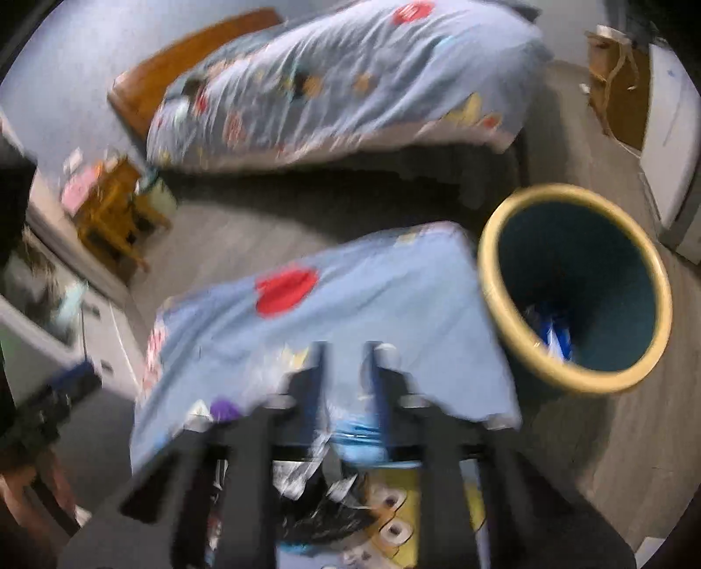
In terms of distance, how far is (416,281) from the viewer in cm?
28.4

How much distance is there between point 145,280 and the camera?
1030mm

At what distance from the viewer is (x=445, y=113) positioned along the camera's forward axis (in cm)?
26.7

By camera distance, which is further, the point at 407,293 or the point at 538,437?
the point at 538,437

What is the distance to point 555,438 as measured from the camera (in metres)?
0.300

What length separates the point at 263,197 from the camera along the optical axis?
974 millimetres

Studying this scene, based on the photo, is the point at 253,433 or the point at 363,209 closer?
the point at 253,433

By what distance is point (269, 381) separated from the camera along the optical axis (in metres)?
0.283

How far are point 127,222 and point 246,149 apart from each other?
3.603 feet

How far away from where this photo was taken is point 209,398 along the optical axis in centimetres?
29.4

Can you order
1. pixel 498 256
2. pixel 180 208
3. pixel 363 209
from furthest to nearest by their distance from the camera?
pixel 180 208 → pixel 363 209 → pixel 498 256

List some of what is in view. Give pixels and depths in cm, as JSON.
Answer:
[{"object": "bin", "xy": [491, 280], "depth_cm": 22.8}]

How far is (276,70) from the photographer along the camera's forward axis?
484 mm

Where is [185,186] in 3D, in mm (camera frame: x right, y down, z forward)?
(-1102, -686, 1504)

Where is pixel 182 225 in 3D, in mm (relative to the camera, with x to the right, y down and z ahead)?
(-837, -312, 1164)

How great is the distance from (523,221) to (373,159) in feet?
1.194

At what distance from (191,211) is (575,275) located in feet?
5.044

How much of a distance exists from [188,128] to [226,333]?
3.523 ft
